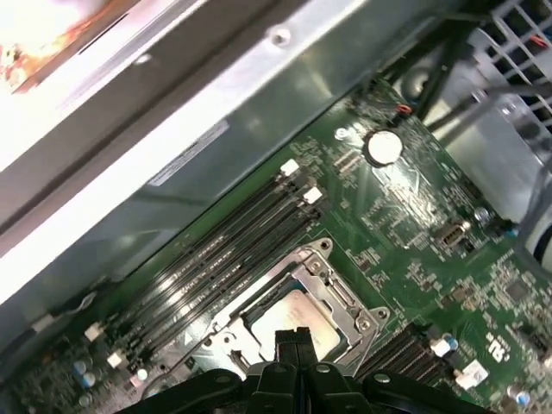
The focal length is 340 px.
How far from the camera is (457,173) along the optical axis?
0.213 meters

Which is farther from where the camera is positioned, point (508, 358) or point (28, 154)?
point (508, 358)

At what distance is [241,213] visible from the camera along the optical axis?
0.688 feet

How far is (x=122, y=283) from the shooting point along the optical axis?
0.690 feet

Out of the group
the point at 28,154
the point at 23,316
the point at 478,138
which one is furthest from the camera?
the point at 478,138

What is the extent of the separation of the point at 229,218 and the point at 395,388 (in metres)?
0.134

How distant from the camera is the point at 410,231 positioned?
0.697 feet

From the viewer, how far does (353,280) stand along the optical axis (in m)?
0.212

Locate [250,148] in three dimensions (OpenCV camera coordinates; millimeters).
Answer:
(-11, -29, 161)

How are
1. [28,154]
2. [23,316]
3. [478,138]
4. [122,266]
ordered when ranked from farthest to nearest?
1. [478,138]
2. [122,266]
3. [23,316]
4. [28,154]

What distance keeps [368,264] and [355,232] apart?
21 millimetres

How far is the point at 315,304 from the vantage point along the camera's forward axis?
0.205m

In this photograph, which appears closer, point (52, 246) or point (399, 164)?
point (52, 246)

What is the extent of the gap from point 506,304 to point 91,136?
244 mm

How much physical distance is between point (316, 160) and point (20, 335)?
178mm

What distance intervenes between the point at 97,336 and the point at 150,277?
0.043m

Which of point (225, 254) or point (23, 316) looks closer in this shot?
point (23, 316)

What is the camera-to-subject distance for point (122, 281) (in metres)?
0.209

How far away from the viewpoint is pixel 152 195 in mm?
113

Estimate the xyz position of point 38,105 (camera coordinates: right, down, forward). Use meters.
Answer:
(-0.163, -0.073, 0.234)

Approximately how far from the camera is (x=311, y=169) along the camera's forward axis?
0.697 ft

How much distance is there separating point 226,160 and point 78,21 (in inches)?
6.79

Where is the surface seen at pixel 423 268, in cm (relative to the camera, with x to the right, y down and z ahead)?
(9.3, 3.6, 21.2)
